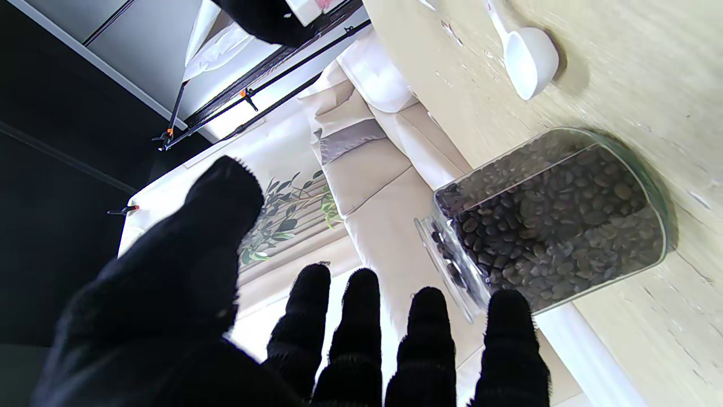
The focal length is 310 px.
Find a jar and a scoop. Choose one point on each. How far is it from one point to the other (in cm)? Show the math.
Jar: pixel (545, 226), depth ~ 19.6 cm
Scoop: pixel (531, 52), depth ~ 21.2 cm
Gap across the image ~ 12.0 cm
Depth gap = 21.2 - 19.6 = 1.6 cm
Distance = sqrt(gap across the image**2 + depth gap**2) = sqrt(12.0**2 + 1.6**2) = 12.1 cm
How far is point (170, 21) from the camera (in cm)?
241.9
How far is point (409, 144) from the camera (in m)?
0.780
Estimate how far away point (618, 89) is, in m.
0.178
